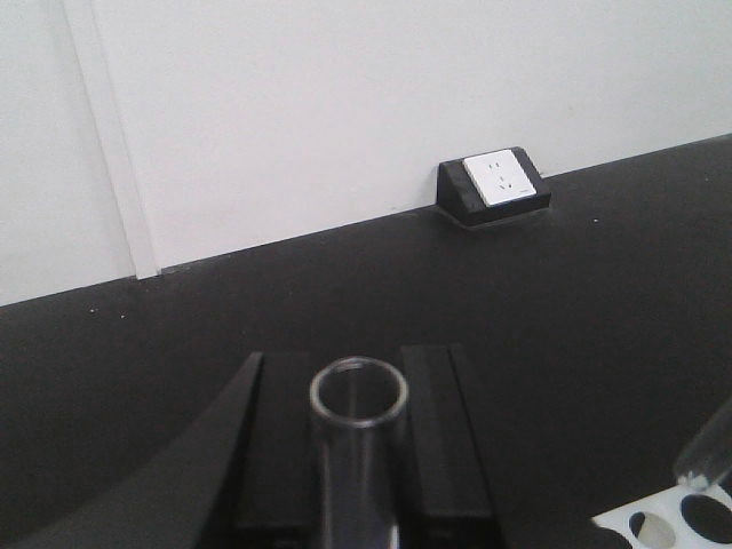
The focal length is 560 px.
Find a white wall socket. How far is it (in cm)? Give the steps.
Pixel: (501, 182)
Opposite edges: (485, 153), (512, 199)
Apparent span = sqrt((512 - 485)^2 + (199 - 153)^2) = 53 px
Physical span ≈ 8.3 cm
Depth = focal length * physical span / apparent span = 560 * 8.3 / 53 = 87.7 cm
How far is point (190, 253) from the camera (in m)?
0.74
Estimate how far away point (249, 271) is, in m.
0.72
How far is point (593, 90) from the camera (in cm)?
90.5
